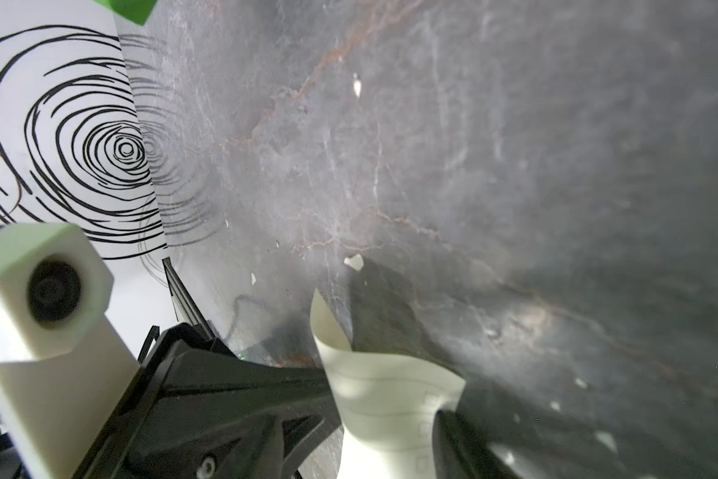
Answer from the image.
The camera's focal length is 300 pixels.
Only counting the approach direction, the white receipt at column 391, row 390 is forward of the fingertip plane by 1 centimetre.
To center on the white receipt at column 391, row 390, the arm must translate right.
